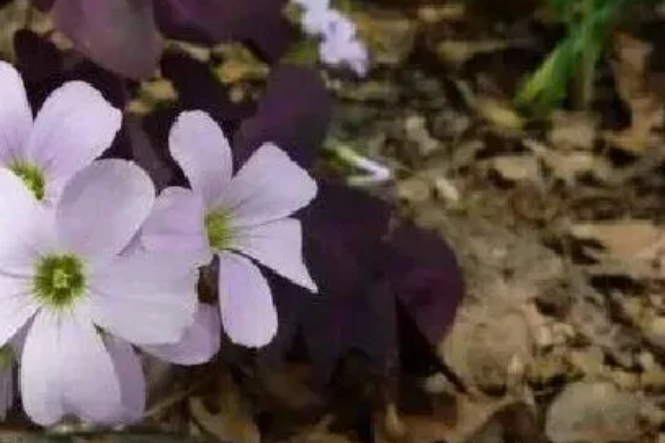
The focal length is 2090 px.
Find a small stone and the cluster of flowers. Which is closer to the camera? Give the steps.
Small stone: at (593, 416), depth ≈ 35.4 cm
Cluster of flowers: at (92, 247), depth ≈ 26.2 cm
Comparison: 26.2 < 35.4
Answer: cluster of flowers
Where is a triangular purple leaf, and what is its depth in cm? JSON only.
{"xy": [111, 12], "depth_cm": 32.4}
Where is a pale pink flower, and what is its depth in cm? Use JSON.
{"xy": [56, 291], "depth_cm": 26.4}
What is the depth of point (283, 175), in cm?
28.4
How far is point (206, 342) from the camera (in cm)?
27.4
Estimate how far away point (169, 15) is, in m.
0.34
